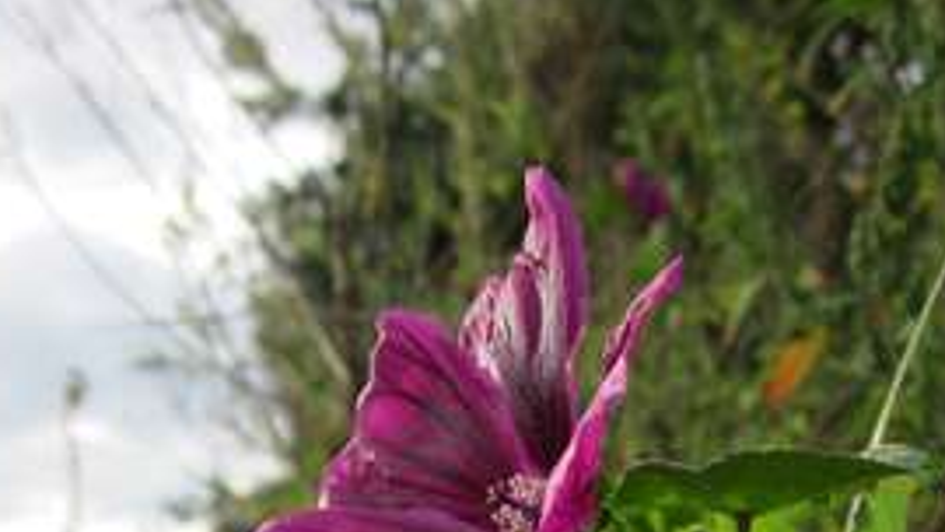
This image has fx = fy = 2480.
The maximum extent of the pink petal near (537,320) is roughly 2.6 cm.
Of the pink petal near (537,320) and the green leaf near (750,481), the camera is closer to the green leaf.
